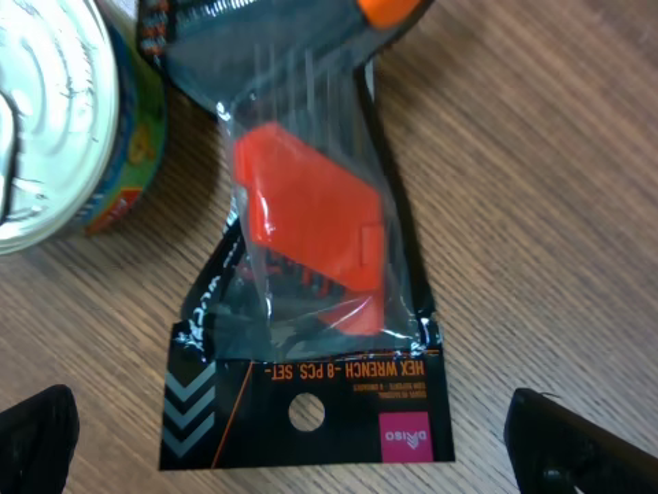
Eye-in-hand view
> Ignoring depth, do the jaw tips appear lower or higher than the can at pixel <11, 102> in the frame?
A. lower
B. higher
A
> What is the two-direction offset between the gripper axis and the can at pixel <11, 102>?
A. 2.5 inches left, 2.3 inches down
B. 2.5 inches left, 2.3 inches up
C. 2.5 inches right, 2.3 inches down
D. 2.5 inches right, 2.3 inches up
B
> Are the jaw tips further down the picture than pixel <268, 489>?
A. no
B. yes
A
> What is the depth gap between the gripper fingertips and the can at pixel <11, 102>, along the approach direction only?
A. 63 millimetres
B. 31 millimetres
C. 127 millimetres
B
